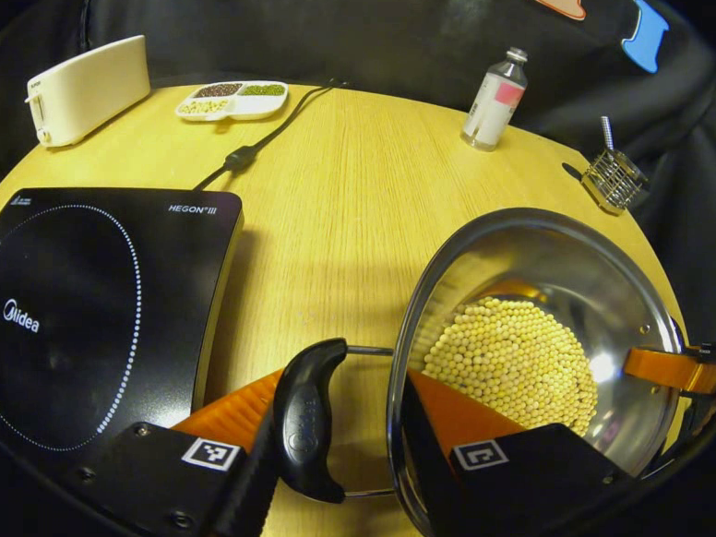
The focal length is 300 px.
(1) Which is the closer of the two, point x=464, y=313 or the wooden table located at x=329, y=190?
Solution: Point x=464, y=313
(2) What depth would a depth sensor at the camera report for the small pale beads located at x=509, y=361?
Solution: 7.1 inches
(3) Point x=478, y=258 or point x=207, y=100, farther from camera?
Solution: Point x=207, y=100
